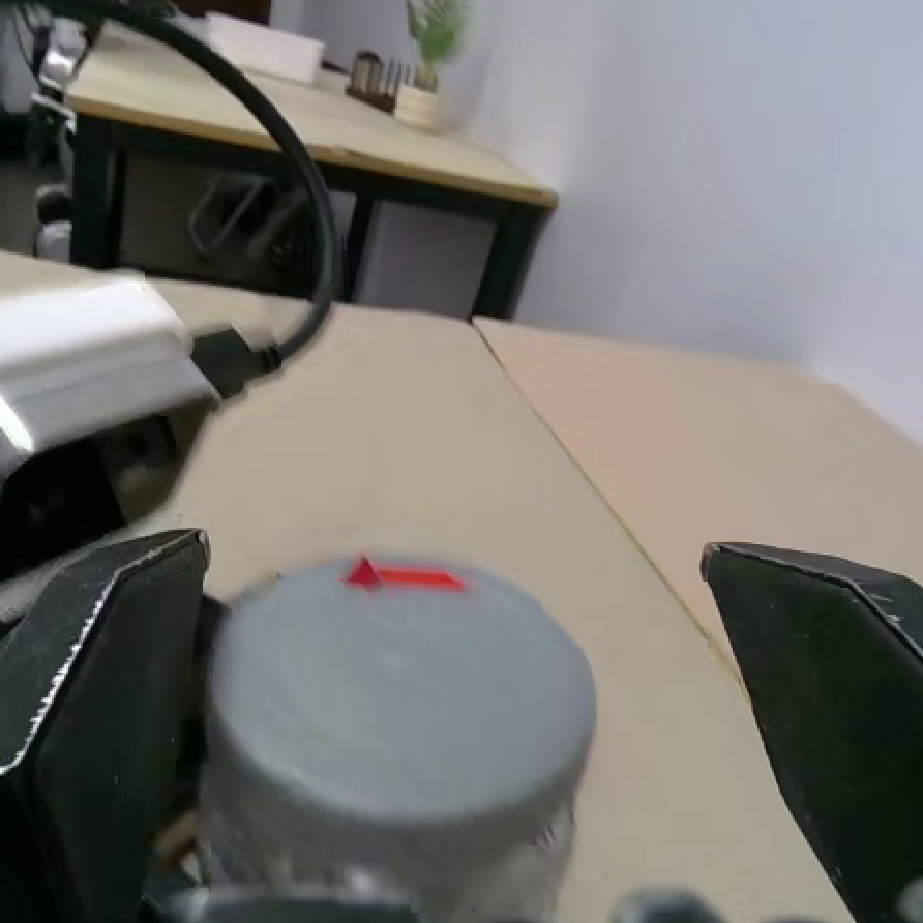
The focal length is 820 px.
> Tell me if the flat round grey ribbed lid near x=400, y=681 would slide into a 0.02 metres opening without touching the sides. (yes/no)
no
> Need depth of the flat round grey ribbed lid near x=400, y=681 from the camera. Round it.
9 centimetres
